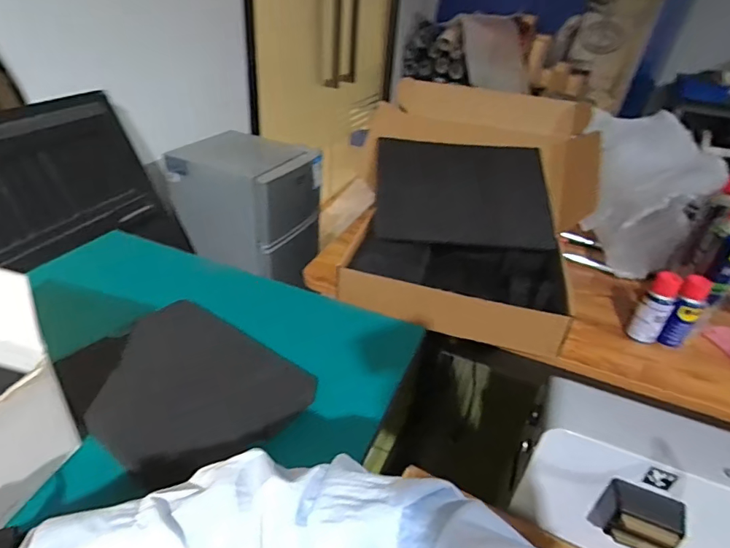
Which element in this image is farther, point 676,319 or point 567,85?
point 567,85

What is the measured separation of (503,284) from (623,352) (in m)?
0.21

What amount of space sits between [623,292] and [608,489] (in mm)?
362

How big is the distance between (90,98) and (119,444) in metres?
1.02

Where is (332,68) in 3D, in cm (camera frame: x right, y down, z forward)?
(-16.0, -100.6, 227.5)

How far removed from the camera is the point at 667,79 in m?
2.03

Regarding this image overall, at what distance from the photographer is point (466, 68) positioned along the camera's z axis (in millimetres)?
2653

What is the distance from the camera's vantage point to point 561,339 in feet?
2.29

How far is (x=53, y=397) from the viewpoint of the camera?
1.405 feet

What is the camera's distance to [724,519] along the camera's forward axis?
2.565ft

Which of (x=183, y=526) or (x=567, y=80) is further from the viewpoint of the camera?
(x=567, y=80)

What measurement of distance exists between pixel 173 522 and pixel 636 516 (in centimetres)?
82.3

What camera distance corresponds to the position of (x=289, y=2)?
2.12 meters

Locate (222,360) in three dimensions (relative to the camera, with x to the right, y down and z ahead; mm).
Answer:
(-173, 105, 562)

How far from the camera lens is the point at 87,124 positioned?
114.3 cm

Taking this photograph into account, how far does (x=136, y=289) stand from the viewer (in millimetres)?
741

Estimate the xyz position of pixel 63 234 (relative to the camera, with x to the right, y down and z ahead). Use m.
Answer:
(-0.674, -0.088, 1.040)

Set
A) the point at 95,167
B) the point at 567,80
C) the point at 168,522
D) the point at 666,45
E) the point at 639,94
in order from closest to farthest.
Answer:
the point at 168,522, the point at 95,167, the point at 666,45, the point at 639,94, the point at 567,80

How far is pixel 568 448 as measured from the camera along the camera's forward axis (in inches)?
33.50

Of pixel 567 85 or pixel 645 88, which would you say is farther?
pixel 567 85

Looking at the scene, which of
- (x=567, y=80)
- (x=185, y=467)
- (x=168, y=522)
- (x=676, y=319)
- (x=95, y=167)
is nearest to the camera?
(x=168, y=522)

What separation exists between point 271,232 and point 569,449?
0.94 m

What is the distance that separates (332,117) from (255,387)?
218.6cm
